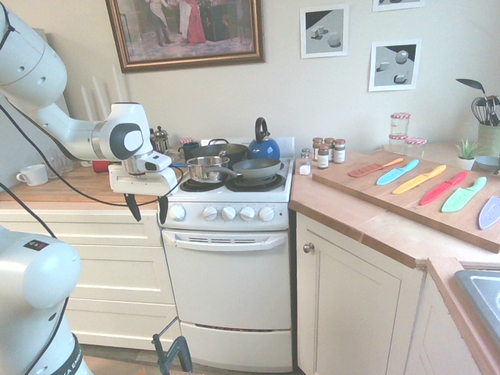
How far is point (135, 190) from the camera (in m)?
0.871
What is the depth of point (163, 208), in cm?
88.6
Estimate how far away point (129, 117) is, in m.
0.746
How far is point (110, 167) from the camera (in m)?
0.882
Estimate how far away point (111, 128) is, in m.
0.692
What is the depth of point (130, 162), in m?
0.803
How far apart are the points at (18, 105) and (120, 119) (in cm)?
20.7
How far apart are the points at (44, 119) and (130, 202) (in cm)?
34.0
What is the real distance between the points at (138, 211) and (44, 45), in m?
0.533
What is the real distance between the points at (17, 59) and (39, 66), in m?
0.031
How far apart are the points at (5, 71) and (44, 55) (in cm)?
6.3
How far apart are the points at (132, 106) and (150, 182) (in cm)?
20.6
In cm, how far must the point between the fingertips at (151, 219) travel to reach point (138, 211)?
4.7
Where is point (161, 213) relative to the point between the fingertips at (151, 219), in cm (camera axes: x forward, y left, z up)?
-3.8, -4.2, 2.2
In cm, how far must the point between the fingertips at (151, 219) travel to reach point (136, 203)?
6.6
